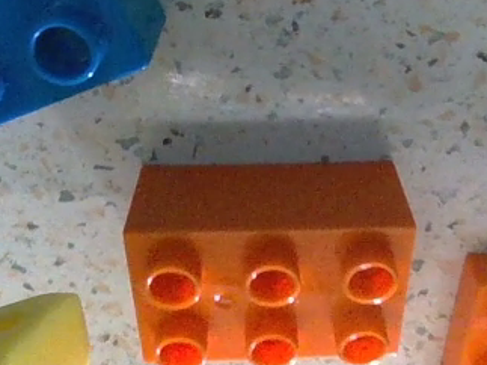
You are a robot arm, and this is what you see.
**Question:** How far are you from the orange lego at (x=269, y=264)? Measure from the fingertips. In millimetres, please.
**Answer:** 10 millimetres

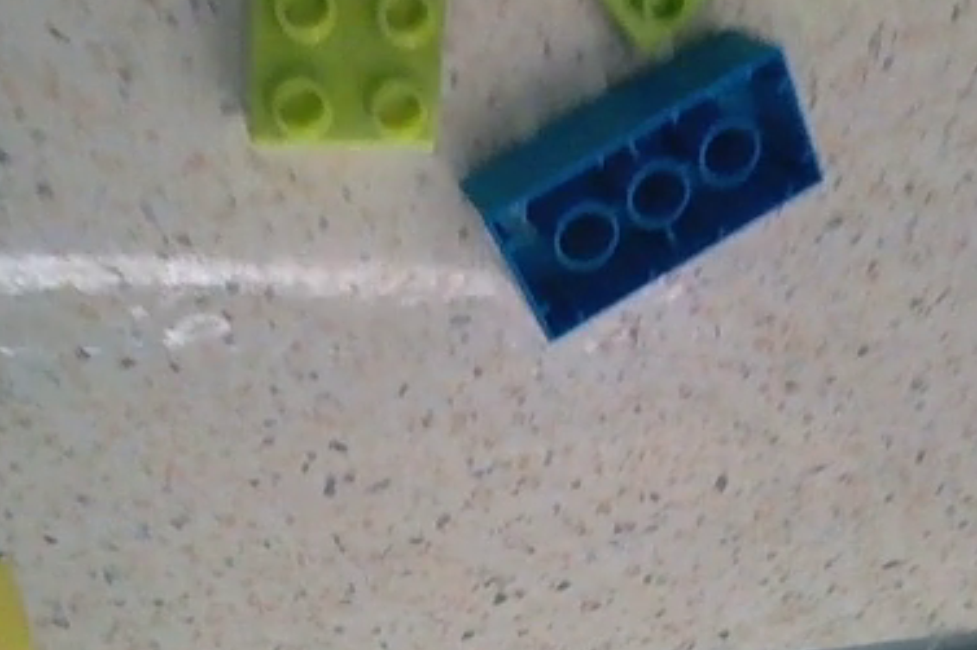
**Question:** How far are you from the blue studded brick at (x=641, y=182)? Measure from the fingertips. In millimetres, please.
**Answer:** 118 millimetres

